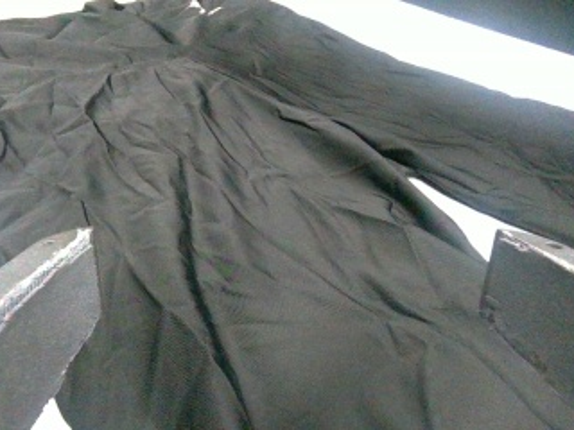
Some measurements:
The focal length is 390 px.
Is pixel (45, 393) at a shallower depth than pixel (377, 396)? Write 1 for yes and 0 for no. 1
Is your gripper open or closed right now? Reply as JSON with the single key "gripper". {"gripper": "open"}
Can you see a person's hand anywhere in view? No, there is no hand in view.
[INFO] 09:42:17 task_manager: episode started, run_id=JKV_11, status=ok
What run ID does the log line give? JKV_11
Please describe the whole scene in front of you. A dark, wrinkled piece of fabric, which looks like a garment with a long sleeve, is spread over a bright white surface. My two gripper jaws show at the lower left and lower right edges, with worn, scuffed patches on them.
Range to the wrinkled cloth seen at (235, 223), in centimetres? The camera is 19.2 cm from the wrinkled cloth seen at (235, 223).
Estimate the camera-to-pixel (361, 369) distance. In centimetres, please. Roughly 15.0 cm from the viewpoint.
